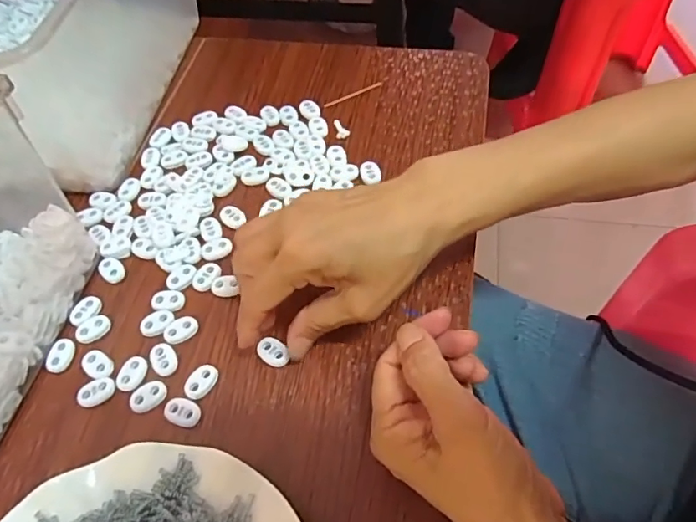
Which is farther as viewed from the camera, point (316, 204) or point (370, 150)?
point (370, 150)

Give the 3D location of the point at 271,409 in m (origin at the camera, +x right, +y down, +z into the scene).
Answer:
(-0.047, 0.091, 0.311)

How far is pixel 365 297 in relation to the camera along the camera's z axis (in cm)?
28.4

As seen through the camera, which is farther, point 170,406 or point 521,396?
point 521,396

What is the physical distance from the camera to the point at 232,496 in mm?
267

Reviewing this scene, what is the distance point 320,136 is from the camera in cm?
42.2

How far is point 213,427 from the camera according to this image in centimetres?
30.5

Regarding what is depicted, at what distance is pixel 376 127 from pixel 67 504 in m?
0.342

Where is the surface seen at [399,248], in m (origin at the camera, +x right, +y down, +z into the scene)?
(0.028, -0.007, 0.278)

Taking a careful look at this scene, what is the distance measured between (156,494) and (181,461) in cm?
1.9

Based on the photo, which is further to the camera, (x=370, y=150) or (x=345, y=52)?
(x=345, y=52)

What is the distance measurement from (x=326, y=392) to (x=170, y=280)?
13.9 centimetres

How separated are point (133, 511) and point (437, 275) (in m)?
0.228

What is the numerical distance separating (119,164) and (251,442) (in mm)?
253

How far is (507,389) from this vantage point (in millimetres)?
431

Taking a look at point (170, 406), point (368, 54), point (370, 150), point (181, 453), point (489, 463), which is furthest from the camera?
point (368, 54)

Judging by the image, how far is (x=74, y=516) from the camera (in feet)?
0.873

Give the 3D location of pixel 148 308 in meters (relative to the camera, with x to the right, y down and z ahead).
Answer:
(-0.138, 0.033, 0.352)

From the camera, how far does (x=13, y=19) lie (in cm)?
51.2

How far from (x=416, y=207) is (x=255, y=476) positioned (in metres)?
0.168

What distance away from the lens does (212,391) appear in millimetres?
318

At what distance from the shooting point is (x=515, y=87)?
3.141 ft

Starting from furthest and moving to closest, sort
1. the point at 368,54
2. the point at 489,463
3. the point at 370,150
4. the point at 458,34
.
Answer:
1. the point at 458,34
2. the point at 368,54
3. the point at 370,150
4. the point at 489,463
